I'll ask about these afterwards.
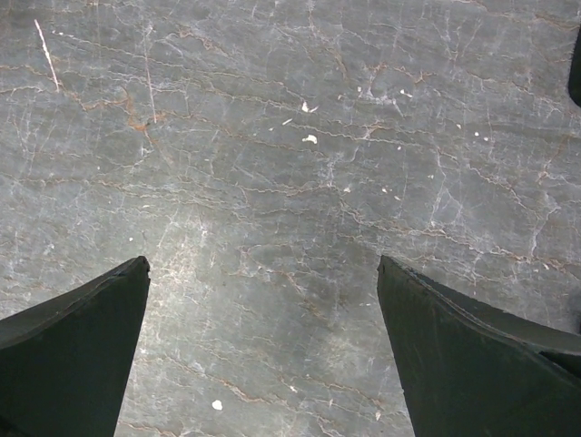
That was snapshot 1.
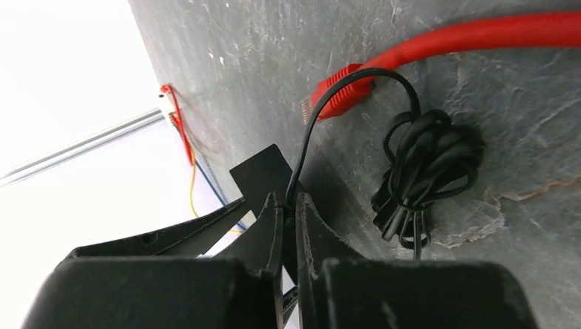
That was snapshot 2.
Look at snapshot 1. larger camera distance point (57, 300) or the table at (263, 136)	the table at (263, 136)
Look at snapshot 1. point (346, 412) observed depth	0.270m
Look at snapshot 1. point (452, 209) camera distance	0.283m
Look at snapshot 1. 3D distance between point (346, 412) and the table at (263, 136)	0.205m
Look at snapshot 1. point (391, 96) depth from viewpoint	0.295m
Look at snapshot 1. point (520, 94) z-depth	0.291m
